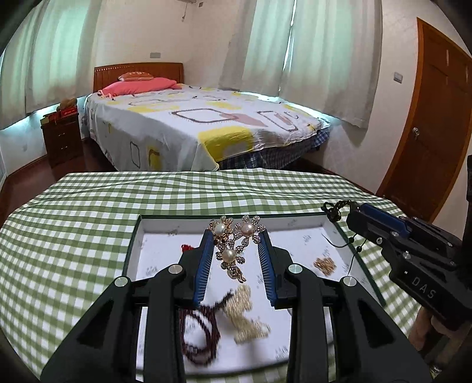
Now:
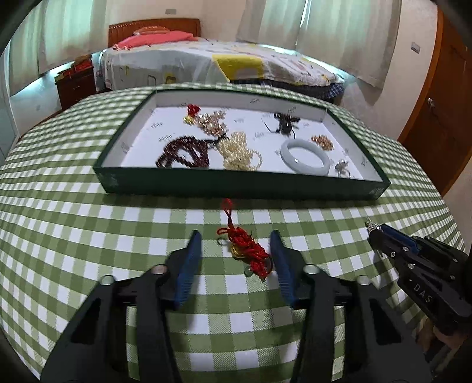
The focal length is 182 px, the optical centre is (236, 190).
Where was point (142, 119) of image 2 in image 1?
[135, 265]
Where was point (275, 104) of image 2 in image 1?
[275, 221]
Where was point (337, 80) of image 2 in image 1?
[322, 126]
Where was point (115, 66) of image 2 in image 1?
[98, 118]
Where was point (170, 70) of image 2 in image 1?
[154, 143]
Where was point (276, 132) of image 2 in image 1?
hidden
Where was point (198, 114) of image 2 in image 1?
hidden
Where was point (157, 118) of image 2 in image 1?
[149, 256]
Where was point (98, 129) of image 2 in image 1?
[87, 260]
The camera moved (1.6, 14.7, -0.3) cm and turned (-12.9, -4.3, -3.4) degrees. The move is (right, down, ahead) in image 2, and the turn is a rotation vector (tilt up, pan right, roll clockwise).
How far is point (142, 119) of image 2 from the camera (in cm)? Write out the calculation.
In image 1: (135, 265)
Lens distortion: too large to triangulate
Estimated depth ≈ 22.7 cm
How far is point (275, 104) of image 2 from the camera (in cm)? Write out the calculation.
In image 1: (275, 221)
Lens distortion: too large to triangulate
Estimated depth ≈ 30.2 cm
